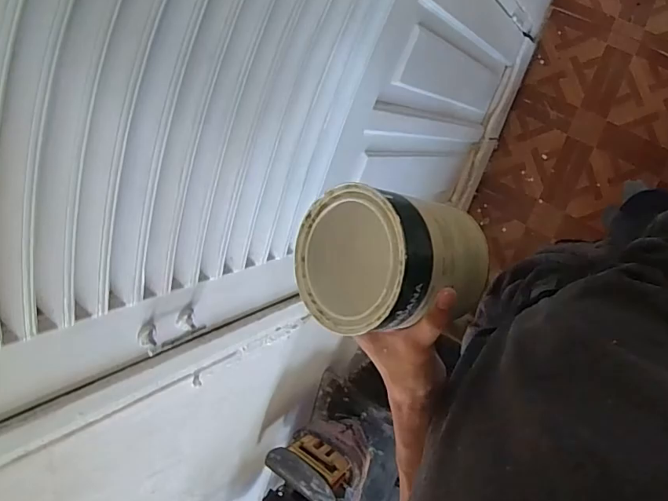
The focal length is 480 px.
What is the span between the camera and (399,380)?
399mm

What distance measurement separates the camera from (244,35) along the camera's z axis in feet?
1.485

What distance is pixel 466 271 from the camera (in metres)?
0.375

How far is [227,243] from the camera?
605mm

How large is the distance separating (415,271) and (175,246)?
1.016 feet

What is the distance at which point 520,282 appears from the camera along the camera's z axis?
52.4 cm

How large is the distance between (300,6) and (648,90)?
3.567 feet

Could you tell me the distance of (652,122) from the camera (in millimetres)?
1083

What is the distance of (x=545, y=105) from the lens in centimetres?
124.1

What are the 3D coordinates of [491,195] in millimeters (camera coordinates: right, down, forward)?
(464, -165, 1374)

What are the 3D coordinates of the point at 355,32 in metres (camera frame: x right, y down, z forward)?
(0.016, -0.283, 0.591)

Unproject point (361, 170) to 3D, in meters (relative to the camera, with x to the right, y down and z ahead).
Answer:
(0.045, -0.134, 0.813)

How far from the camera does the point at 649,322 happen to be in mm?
309

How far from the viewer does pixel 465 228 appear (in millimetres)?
388

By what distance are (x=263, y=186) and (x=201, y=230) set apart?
105 mm
